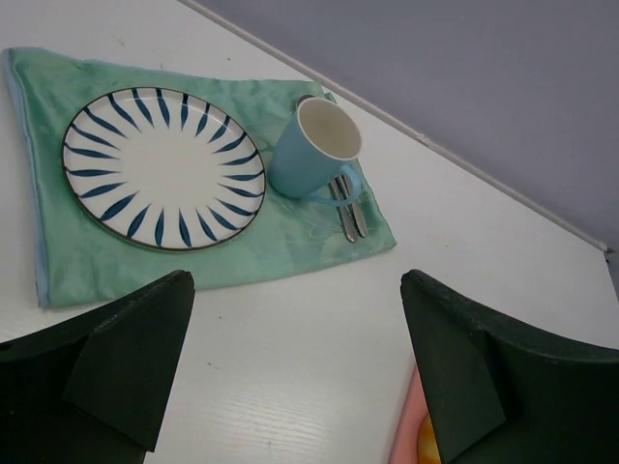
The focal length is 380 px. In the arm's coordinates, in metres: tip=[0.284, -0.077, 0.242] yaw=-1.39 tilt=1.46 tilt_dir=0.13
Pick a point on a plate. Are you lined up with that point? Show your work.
Plate: pixel (162, 168)
Spot straight below the gripper: (181, 382)
Gap right in the picture ≈ -0.059 m
Gap up in the picture ≈ 0.204 m
Picture right, in the arm's axes = (cos(yaw), sin(yaw)) = (cos(-1.39), sin(-1.39)) = (0.180, -0.984)
Picture up, in the arm's axes = (-sin(yaw), cos(yaw)) = (0.984, 0.180)
Move = gap right × picture right + gap up × picture up = -0.059 × (0.180, -0.984) + 0.204 × (0.984, 0.180) = (0.190, 0.095) m
Target = tip + move = (0.284, -0.077) + (0.190, 0.095) = (0.474, 0.018) m
Length of the move = √(0.190² + 0.095²) = 0.212 m
Lined up (within 0.02 m)? 0.212 ≥ 0.02, so no
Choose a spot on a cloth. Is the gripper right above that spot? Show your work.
Cloth: pixel (84, 263)
Spot straight below the gripper: (181, 382)
Gap right in the picture ≈ -0.097 m
Gap up in the picture ≈ 0.083 m
Picture right, in the arm's axes = (cos(yaw), sin(yaw)) = (cos(-1.39), sin(-1.39)) = (0.180, -0.984)
Picture up, in the arm's axes = (-sin(yaw), cos(yaw)) = (0.984, 0.180)
Move = gap right × picture right + gap up × picture up = -0.097 × (0.180, -0.984) + 0.083 × (0.984, 0.180) = (0.064, 0.110) m
Target = tip + move = (0.284, -0.077) + (0.064, 0.110) = (0.348, 0.033) m
Length of the move = √(0.064² + 0.110²) = 0.127 m
Lined up (within 0.02 m)? 0.127 ≥ 0.02, so no
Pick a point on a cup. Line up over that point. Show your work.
Cup: pixel (330, 130)
Spot straight below the gripper: (181, 382)
Gap right in the picture ≈ 0.102 m
Gap up in the picture ≈ 0.269 m
Picture right, in the arm's axes = (cos(yaw), sin(yaw)) = (cos(-1.39), sin(-1.39)) = (0.180, -0.984)
Picture up, in the arm's axes = (-sin(yaw), cos(yaw)) = (0.984, 0.180)
Move = gap right × picture right + gap up × picture up = 0.102 × (0.180, -0.984) + 0.269 × (0.984, 0.180) = (0.283, -0.052) m
Target = tip + move = (0.284, -0.077) + (0.283, -0.052) = (0.567, -0.129) m
Length of the move = √(0.283² + (-0.052)²) = 0.288 m
Lined up before the move (within 0.02 m)? 0.288 ≥ 0.02, so no
